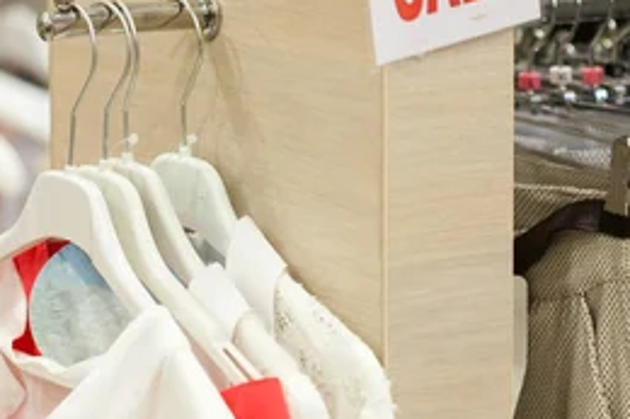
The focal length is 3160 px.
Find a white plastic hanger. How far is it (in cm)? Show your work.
Pixel: (146, 245)
Opposite edges: (107, 3), (224, 386)
Size in the image = sqrt((224 - 107)^2 + (386 - 3)^2) = 400 px
Real size: about 25.2 cm
Distance from the camera = focal length * real size / size in the image = 3160 * 25.2 / 400 = 199.1 cm
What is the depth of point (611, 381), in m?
2.132
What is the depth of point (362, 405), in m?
1.935
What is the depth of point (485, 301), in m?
1.996
